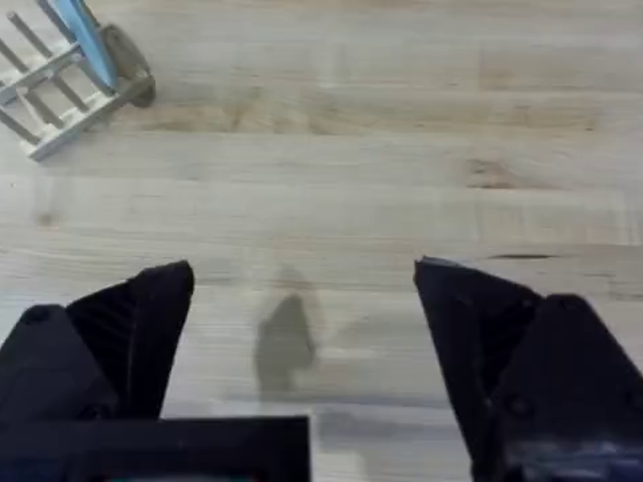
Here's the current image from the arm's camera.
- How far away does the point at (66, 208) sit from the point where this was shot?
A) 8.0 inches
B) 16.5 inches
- B
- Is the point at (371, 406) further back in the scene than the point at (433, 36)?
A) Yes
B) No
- B
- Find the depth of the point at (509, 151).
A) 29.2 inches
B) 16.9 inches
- B
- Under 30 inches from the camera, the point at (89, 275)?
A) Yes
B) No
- A
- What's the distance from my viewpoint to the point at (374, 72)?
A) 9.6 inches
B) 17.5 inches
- B
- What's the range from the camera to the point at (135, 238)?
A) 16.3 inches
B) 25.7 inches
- A
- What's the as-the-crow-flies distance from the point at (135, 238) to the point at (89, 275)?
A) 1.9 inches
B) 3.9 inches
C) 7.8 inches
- A
